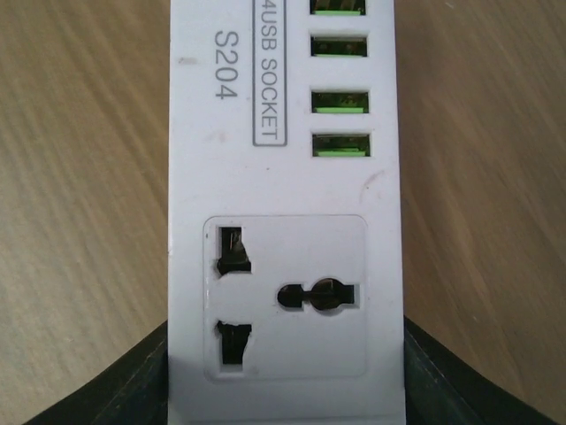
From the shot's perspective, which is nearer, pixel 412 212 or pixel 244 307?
pixel 244 307

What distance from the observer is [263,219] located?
72 mm

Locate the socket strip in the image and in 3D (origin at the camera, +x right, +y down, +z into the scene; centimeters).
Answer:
[283,222], at (0.0, 0.2, 7.2)

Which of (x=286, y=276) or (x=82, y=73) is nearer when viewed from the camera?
(x=286, y=276)

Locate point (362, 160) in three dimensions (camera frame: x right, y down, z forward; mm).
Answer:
(17, -11, 75)

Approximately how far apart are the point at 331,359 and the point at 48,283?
8.2cm

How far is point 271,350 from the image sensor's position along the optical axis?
0.230 feet

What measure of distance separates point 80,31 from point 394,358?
12.2cm

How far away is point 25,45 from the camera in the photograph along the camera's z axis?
0.329 feet

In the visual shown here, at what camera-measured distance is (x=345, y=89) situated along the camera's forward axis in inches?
2.99

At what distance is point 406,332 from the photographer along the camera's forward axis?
0.075 meters

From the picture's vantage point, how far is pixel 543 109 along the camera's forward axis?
10.8cm

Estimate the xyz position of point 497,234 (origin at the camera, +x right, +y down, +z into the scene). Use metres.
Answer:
(0.065, 0.006, 0.105)

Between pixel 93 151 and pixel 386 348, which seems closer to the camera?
pixel 386 348

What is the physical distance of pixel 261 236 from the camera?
7.2 centimetres

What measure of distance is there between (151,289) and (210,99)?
57 millimetres

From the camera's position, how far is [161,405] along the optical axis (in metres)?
0.068
